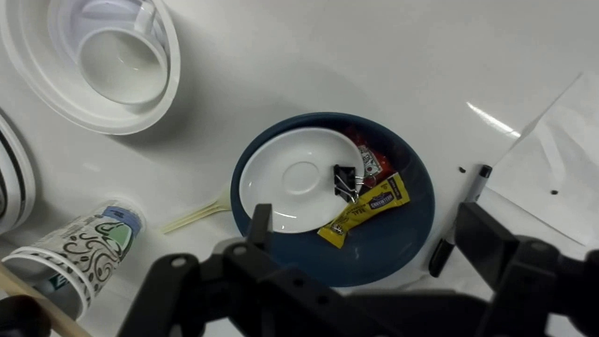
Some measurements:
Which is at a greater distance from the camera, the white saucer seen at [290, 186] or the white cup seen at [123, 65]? The white saucer is the farther one.
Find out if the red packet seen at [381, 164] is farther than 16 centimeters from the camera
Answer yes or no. Yes
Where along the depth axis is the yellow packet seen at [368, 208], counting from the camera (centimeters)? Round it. Maybe 33 centimeters.
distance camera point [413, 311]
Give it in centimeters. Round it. It's about 9 centimeters away.
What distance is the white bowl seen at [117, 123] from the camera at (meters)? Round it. 0.31 meters from the camera.
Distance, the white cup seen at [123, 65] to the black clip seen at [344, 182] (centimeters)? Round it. Roughly 21 centimeters.
